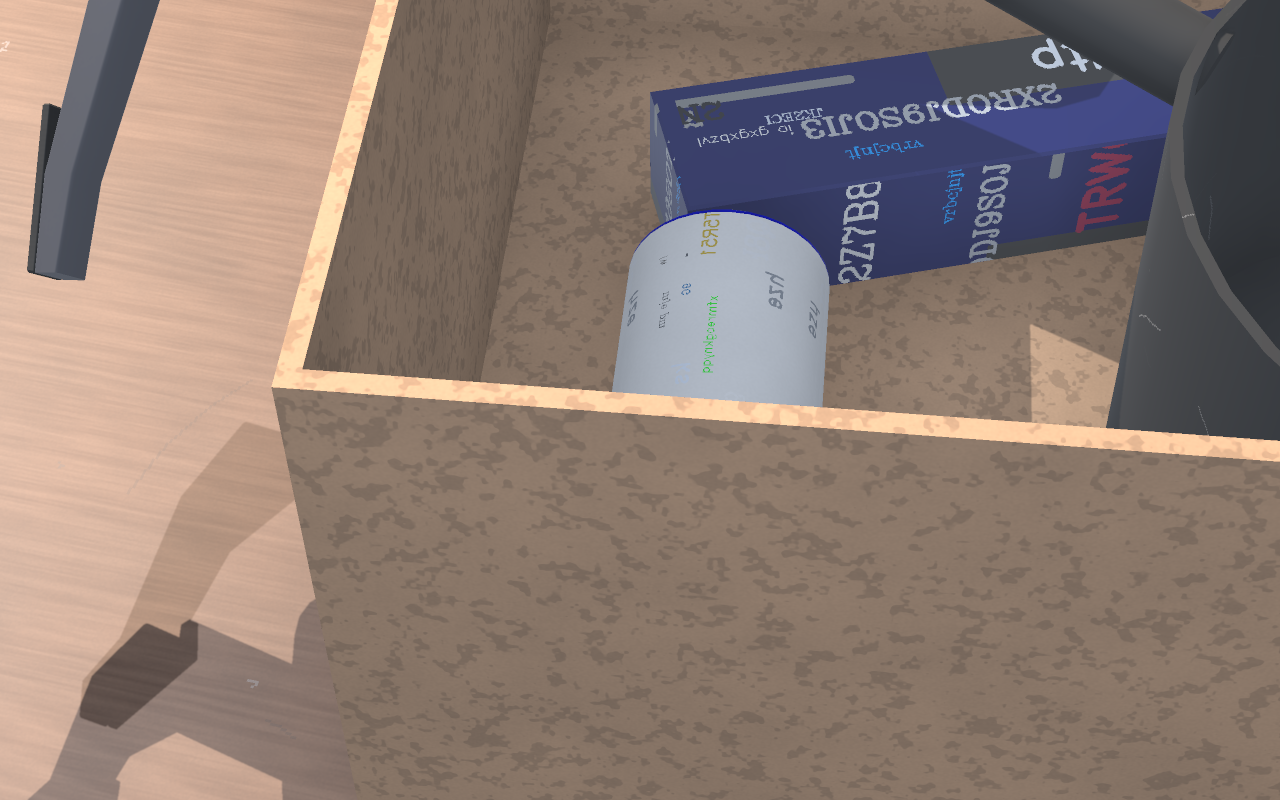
Taking depth into account, the box located at (919, 155) and the point at (350, 528) are 244 millimetres apart.
The box located at (919, 155) lies at roughly 591 millimetres from the camera.
From the lens, the point at (247, 549) is about 561 millimetres away.
The 3D distance between the point at (558, 24) and the point at (1202, 798) comes to 342 millimetres.
The Euclidean distance from the point at (951, 38) to the point at (1027, 88) measures 78 millimetres.
Looking at the point at (350, 528) and the point at (1027, 88), the camera sits closer to the point at (350, 528).
Judging by eye, the point at (558, 24) is 687 millimetres from the camera.
